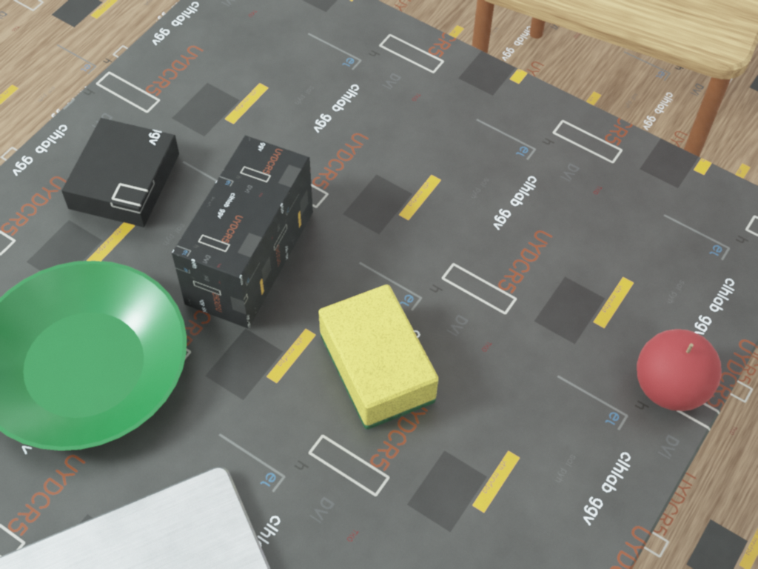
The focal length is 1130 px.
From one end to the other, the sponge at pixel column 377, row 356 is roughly 9.6 centimetres.
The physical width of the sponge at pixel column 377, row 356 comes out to 6.4 centimetres.
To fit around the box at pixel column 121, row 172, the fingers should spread 7.3 centimetres.
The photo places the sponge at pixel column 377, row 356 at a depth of 82.8 centimetres.
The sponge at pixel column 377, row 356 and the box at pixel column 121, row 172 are 27.7 centimetres apart.
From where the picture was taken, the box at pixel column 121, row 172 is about 93.0 centimetres away.
